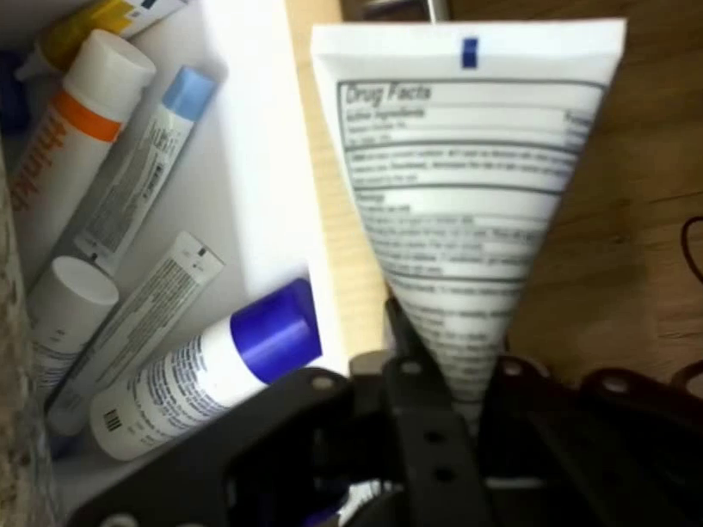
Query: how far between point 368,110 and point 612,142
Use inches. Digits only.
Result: 37.8
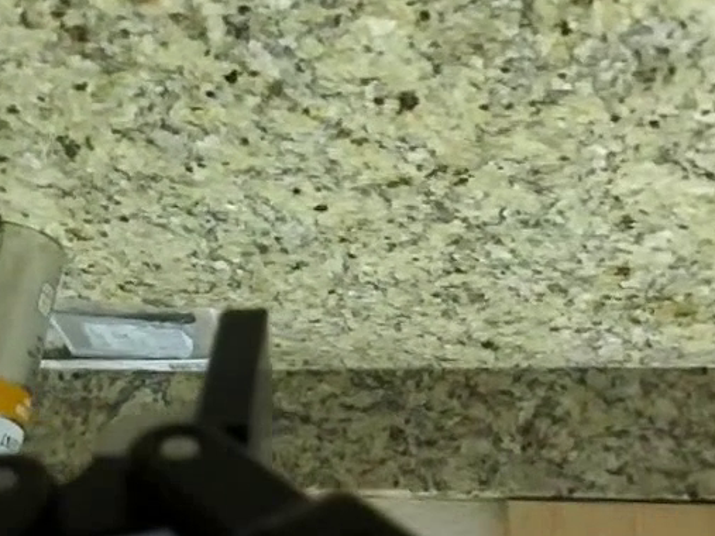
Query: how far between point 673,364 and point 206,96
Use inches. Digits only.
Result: 13.5
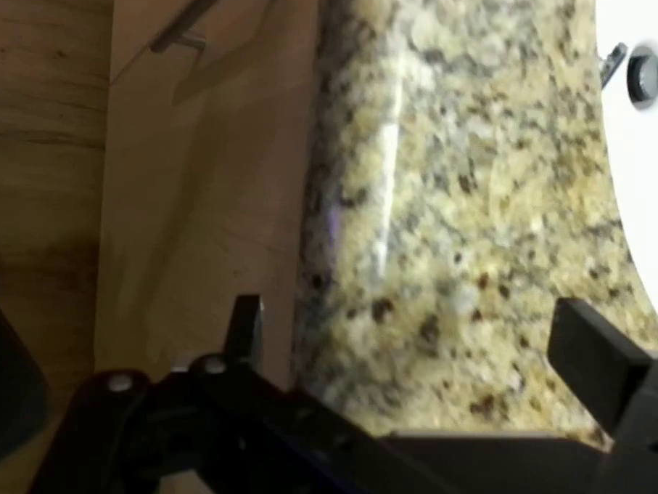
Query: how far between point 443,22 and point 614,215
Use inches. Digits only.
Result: 4.7
